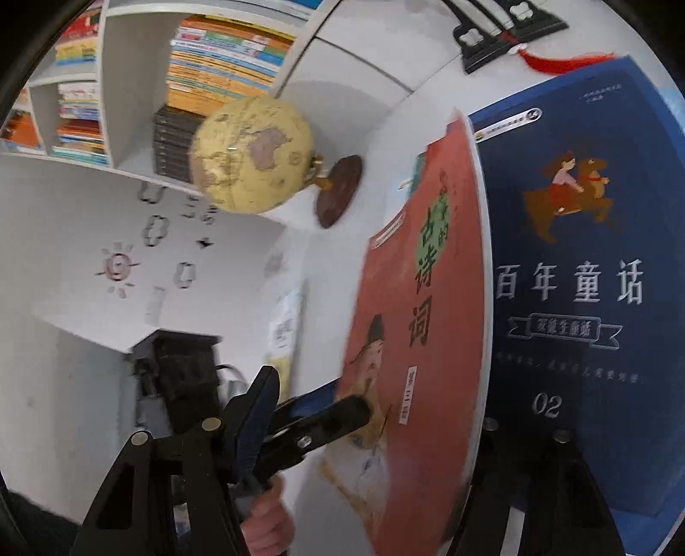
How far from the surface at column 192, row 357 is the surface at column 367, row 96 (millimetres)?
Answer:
422 mm
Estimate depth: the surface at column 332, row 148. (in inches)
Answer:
17.1 in
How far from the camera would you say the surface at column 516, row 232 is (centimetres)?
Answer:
10.6 cm
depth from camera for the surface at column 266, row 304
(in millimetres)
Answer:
652 mm
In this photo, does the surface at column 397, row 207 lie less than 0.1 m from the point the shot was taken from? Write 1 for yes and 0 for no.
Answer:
0
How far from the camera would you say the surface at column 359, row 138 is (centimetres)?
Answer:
40.7 cm
